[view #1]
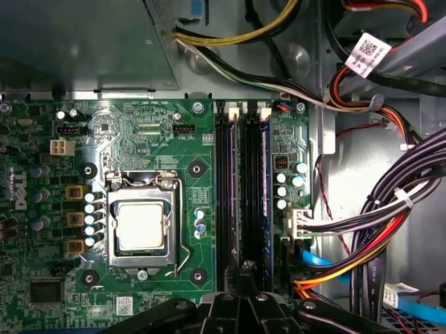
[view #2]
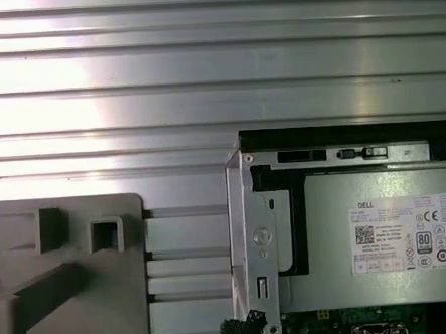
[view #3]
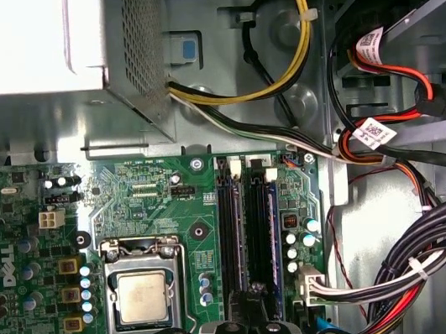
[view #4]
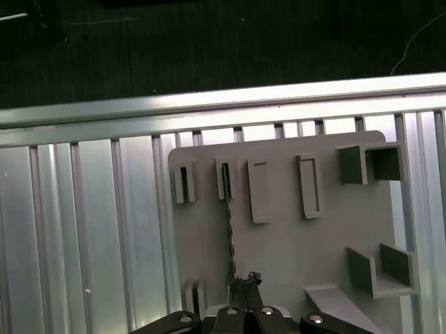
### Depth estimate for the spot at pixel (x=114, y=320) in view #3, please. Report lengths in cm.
20.5 cm

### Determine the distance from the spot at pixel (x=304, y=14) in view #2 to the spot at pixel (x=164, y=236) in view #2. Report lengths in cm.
25.3 cm

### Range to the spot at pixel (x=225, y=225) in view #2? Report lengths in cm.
37.8 cm

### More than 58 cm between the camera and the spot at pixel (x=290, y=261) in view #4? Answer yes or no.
no

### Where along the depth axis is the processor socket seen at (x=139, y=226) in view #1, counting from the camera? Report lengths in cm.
18.6 cm

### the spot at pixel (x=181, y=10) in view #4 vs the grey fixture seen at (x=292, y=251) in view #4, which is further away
the spot at pixel (x=181, y=10) in view #4

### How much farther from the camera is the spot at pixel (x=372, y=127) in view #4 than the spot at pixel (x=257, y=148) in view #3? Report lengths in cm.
4.5 cm

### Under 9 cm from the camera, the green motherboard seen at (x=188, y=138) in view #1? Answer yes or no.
no

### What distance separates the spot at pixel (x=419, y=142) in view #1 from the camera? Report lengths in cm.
14.6 cm

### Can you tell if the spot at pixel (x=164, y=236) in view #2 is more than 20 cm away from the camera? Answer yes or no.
yes

